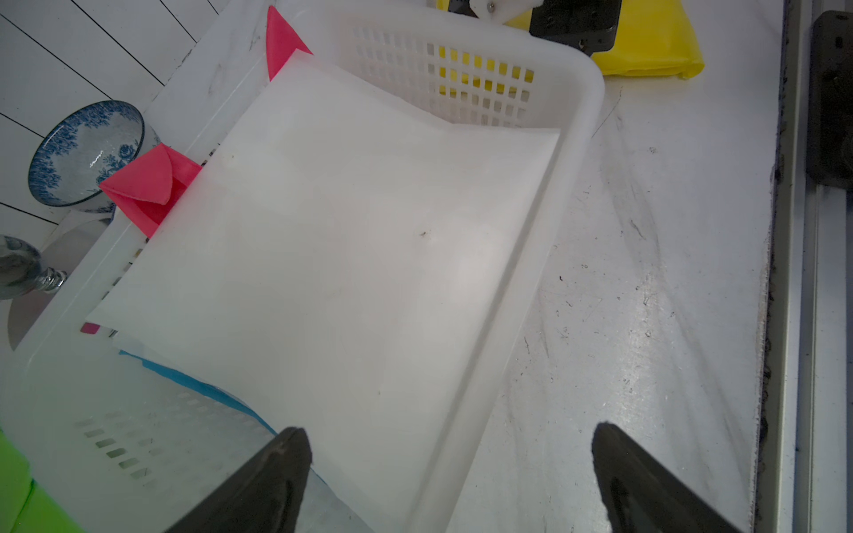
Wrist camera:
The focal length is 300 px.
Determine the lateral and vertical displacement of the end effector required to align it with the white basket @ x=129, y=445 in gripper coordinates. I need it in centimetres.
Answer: Left 17.6 centimetres; down 7.4 centimetres.
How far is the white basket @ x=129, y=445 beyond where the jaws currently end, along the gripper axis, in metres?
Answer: About 0.047 metres.
